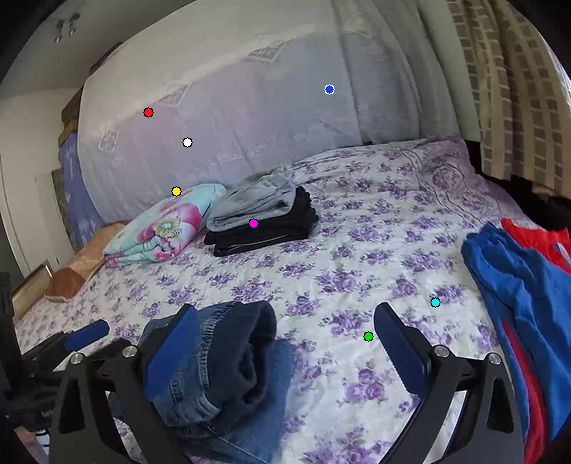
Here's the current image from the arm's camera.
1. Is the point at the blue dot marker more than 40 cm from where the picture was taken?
Yes
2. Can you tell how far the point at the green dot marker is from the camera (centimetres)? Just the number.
24.6
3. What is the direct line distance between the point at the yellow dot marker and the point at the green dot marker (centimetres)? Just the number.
98.9
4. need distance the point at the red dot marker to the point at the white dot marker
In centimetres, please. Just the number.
28.4
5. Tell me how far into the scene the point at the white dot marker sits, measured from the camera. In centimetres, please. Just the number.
81.2
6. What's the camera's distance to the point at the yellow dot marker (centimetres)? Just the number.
92.4
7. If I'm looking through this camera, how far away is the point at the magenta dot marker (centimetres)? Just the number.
53.7
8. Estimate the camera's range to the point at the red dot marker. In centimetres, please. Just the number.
73.7
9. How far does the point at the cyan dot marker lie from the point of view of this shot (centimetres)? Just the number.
25.2
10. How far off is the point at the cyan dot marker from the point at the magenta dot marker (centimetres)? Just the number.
42.9
